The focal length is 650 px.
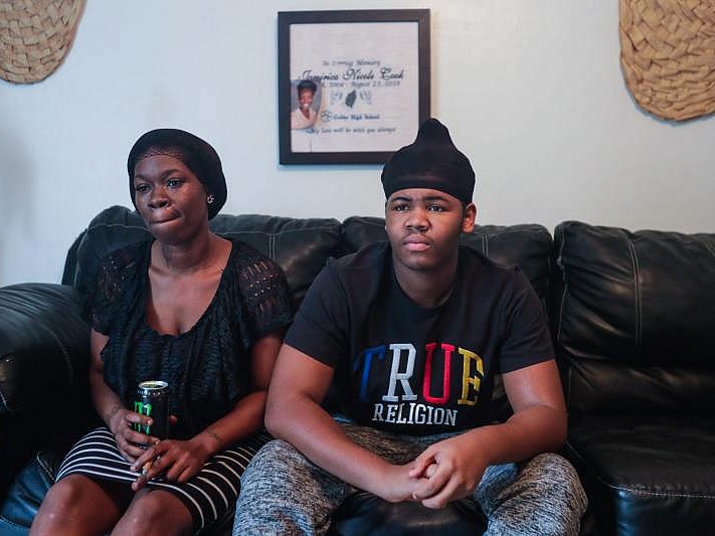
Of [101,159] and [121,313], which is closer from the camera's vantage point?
[121,313]

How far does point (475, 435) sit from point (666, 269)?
0.94 metres

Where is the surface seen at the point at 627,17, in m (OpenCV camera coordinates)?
(0.83, -0.77, 2.00)

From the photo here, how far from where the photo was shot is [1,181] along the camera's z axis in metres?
2.16

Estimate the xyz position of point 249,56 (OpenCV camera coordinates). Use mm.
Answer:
(-346, -679, 2086)

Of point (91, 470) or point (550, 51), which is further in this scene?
point (550, 51)

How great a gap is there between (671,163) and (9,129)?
2.15m

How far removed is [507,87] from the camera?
2.05m

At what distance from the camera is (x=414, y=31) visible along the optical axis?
203 centimetres

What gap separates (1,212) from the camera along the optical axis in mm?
2173

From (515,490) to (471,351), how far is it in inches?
12.1

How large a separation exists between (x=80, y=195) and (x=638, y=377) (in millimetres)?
1795

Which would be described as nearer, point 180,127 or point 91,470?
point 91,470

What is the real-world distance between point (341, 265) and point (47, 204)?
1.29 m

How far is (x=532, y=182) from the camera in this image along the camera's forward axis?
2.08m

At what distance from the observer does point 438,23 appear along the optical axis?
2.05 m

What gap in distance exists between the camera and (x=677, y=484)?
3.91ft

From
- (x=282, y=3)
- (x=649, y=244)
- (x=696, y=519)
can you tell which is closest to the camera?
(x=696, y=519)

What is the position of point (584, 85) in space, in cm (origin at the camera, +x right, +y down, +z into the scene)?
(72, -57, 204)

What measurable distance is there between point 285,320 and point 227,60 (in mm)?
1073

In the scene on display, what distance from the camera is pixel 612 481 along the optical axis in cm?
121

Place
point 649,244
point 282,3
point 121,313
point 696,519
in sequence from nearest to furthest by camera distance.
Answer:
point 696,519 → point 121,313 → point 649,244 → point 282,3

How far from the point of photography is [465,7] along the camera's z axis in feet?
6.69
